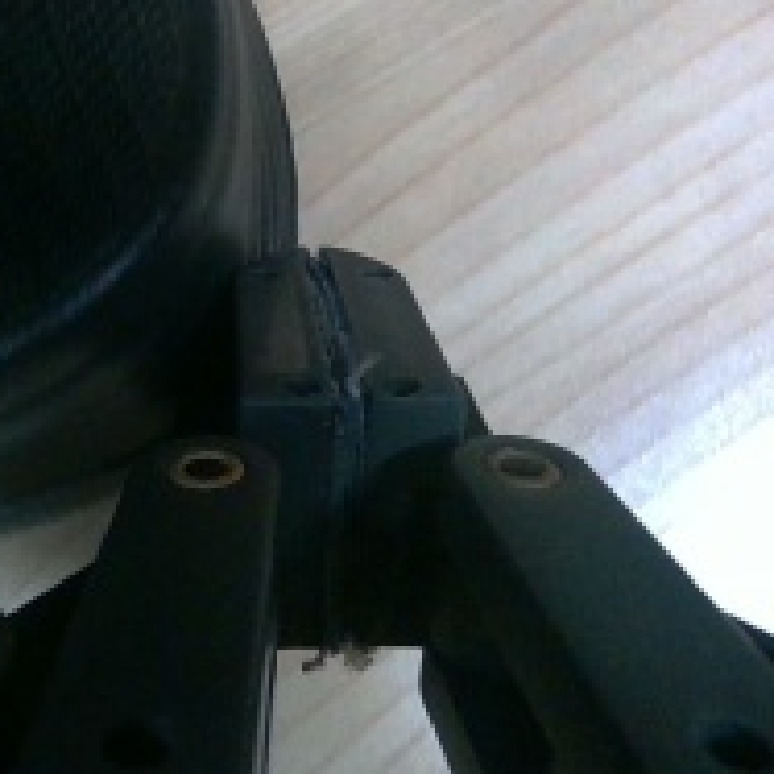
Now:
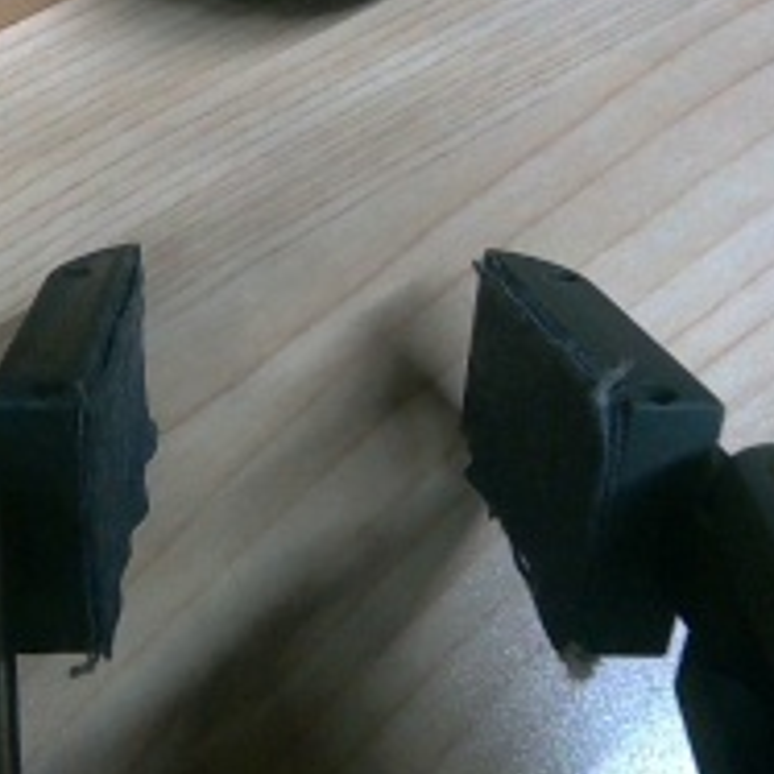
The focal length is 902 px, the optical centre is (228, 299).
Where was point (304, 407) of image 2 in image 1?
hidden
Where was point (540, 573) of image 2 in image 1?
on the gripper
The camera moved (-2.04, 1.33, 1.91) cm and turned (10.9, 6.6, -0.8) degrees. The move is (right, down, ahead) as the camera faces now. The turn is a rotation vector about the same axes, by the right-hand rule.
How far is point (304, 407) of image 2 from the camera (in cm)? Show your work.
In image 1: hidden, so can't triangulate
Estimated depth ≈ 11.0 cm
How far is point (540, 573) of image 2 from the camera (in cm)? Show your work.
In image 1: it moves with the camera, so can't triangulate
Estimated depth ≈ 7.9 cm
